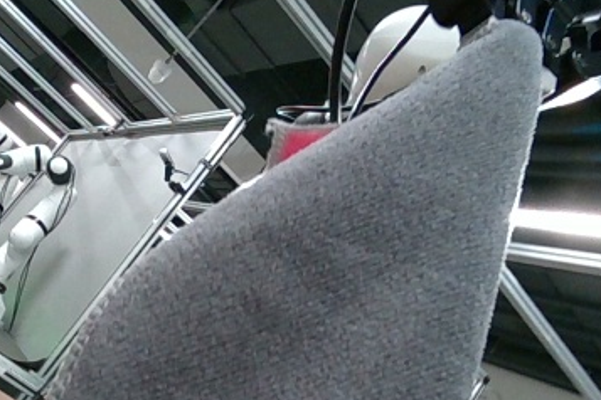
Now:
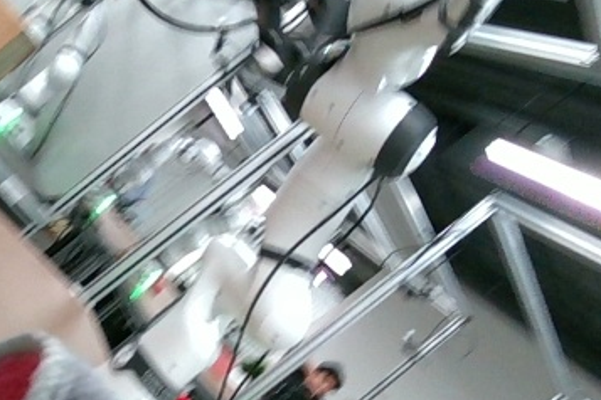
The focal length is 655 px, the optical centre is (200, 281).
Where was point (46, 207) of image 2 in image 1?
[34, 373]
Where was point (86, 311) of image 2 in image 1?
out of view
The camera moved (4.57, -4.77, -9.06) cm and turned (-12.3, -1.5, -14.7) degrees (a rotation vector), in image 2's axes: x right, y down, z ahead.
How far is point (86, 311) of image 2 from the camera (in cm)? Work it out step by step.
Match in image 1: out of view, so can't triangulate
Depth ≈ 172.4 cm
